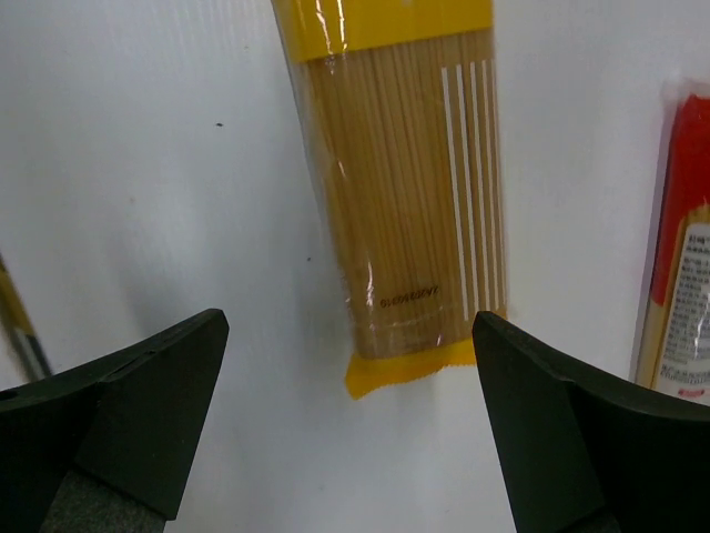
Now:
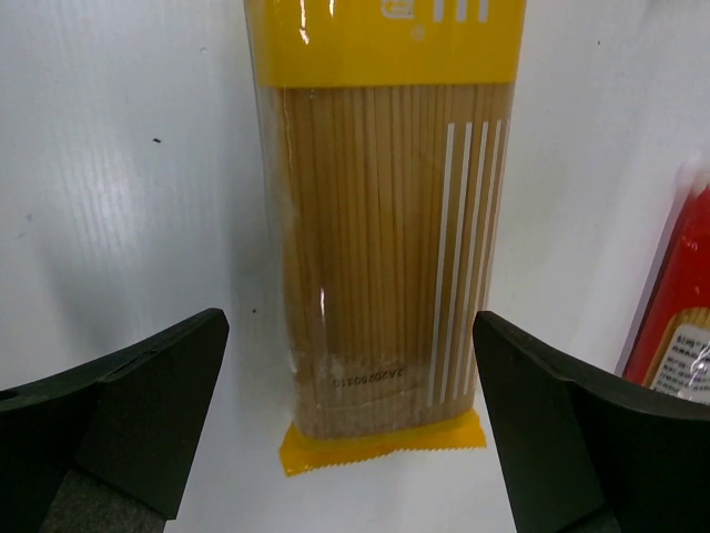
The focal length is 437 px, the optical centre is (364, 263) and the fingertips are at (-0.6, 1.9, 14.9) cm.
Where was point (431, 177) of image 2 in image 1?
[435, 115]
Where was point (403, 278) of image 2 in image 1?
[425, 203]
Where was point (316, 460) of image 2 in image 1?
[376, 381]
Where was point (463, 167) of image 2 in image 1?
[459, 103]
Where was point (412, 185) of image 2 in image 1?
[420, 123]
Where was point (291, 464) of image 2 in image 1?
[355, 390]
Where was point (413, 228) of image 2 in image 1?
[426, 157]
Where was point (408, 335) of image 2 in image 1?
[438, 254]
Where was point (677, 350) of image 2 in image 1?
[690, 249]
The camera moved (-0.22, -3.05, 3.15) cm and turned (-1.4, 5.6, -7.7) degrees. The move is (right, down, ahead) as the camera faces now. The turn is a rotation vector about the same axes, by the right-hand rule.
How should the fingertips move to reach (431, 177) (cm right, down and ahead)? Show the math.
Same point in image 1: (435, 115)
Lens distortion: small
With the camera's turn undone = (435, 115) rotated by (1.4, -5.6, 7.7) degrees = (412, 113)
Parallax in y = 113 - 177 = -64 px
Pixels from centre = 113 - 263 = -150 px
Depth = (focal length * move down - pixels from centre * move ahead) / parallax = (437 * (-3.05) - (-150) * 3.15) / (-64) = (-1332.85 - (-472.5)) / (-64) = -860.35 / (-64) = 13.4 cm
Right of the camera = (x - centre x) * depth / focal length = (431 - 364) * 13.4 / 437 = 2.1 cm
Down from the camera = (y - centre y) * depth / focal length = (177 - 263) * 13.4 / 437 = -2.6 cm
From the fingertips = (right, down, depth) - fingertips = (2.1, -2.6, 13.4) - (-0.6, 1.9, 14.9) = (2.7, -4.5, -1.5) cm
Between the fingers? no
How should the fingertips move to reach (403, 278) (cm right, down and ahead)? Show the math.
Same point in image 1: (425, 203)
Lens distortion: small
With the camera's turn undone = (425, 203) rotated by (1.4, -5.6, 7.7) degrees = (390, 199)
Parallax in y = 199 - 278 = -79 px
Pixels from centre = 199 - 263 = -64 px
Depth = (focal length * move down - pixels from centre * move ahead) / parallax = (437 * (-3.05) - (-64) * 3.15) / (-79) = (-1332.85 - (-201.6)) / (-79) = -1131.25 / (-79) = 14.3 cm
Right of the camera = (x - centre x) * depth / focal length = (403 - 364) * 14.3 / 437 = 1.3 cm
Down from the camera = (y - centre y) * depth / focal length = (278 - 263) * 14.3 / 437 = 0.5 cm
From the fingertips = (right, down, depth) - fingertips = (1.3, 0.5, 14.3) - (-0.6, 1.9, 14.9) = (1.9, -1.4, -0.6) cm
Between the fingers? maybe
